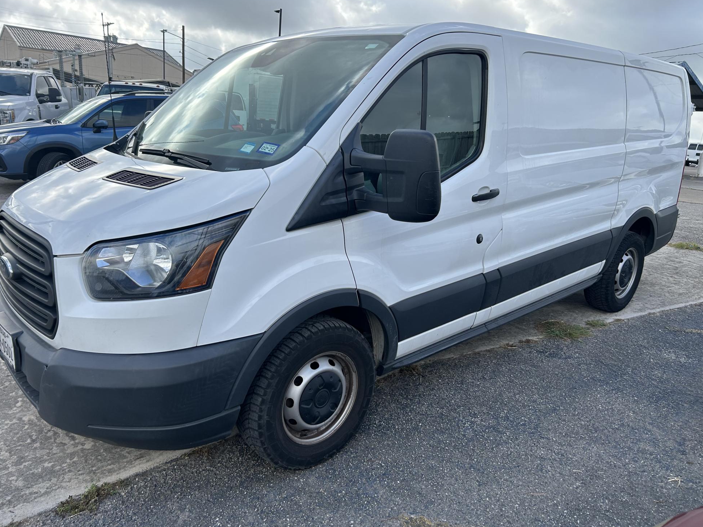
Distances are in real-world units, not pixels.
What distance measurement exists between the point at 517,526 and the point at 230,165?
6.45 feet

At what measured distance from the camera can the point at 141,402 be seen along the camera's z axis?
207cm

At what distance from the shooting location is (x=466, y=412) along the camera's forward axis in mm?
3209

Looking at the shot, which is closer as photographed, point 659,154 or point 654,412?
point 654,412

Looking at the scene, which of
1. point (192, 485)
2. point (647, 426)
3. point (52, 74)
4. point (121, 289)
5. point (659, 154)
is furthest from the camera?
point (52, 74)

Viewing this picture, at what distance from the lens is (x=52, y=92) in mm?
12183

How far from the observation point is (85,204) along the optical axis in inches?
89.1

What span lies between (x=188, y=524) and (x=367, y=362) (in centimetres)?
104

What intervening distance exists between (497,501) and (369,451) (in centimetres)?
65

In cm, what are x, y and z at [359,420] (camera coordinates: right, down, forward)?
(4, 79, 280)

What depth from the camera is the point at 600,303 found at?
480 cm

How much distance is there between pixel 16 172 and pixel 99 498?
25.6 feet

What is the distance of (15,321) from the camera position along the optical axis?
97.7 inches

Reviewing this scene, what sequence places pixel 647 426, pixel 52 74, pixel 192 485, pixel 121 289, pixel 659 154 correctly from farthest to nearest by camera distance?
1. pixel 52 74
2. pixel 659 154
3. pixel 647 426
4. pixel 192 485
5. pixel 121 289

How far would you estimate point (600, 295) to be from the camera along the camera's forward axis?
471 cm

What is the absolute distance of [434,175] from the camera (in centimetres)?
222

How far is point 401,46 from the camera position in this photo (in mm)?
2657

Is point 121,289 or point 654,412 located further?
point 654,412

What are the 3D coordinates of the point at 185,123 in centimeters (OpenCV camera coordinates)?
(-90, -76, 299)

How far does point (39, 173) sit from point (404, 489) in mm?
8475

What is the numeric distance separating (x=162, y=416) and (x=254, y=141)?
1.26 m

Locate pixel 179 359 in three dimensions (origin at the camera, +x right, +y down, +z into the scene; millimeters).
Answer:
(-644, 361, 2077)

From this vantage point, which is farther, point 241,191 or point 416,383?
point 416,383
